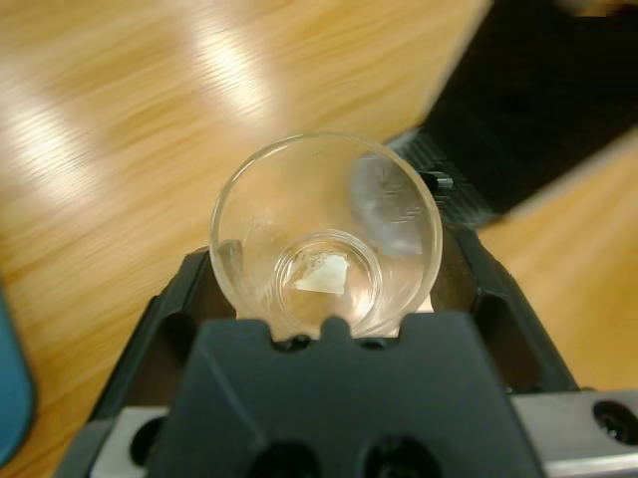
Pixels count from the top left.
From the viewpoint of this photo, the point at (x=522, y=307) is 0.075 m away.
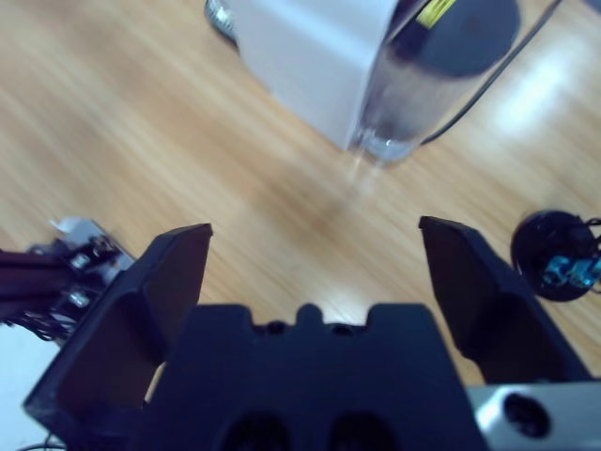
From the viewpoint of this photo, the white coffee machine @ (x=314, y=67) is 0.256 m away.
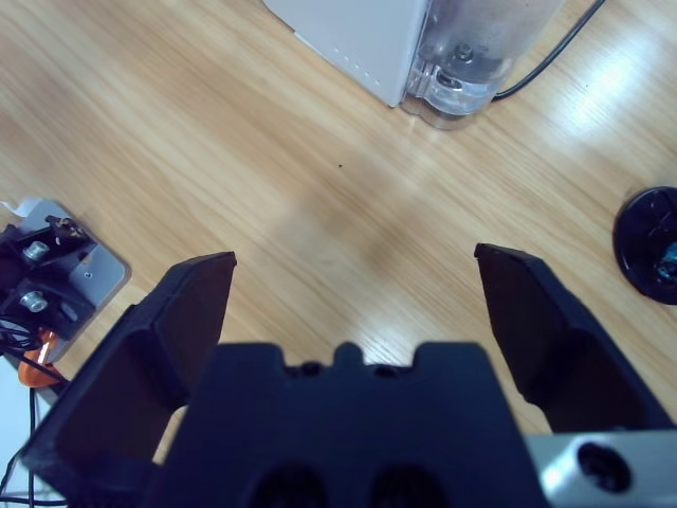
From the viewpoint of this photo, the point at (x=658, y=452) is 0.044 m away.
